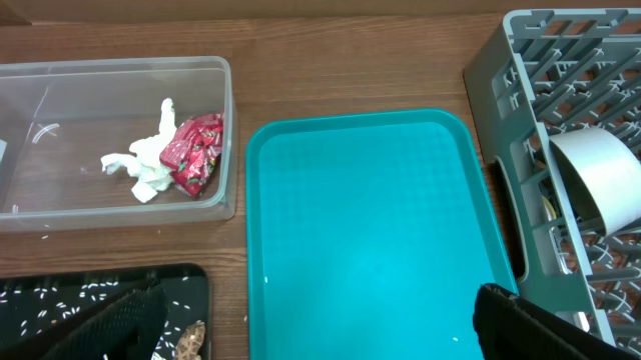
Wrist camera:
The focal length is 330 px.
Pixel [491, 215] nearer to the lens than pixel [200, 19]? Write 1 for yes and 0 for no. 1
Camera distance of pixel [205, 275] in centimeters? Around 37.7 cm.
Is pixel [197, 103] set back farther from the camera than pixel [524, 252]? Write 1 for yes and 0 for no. 1
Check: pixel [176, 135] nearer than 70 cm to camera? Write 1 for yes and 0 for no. 1
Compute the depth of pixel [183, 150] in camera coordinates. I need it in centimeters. Around 37.3 cm.
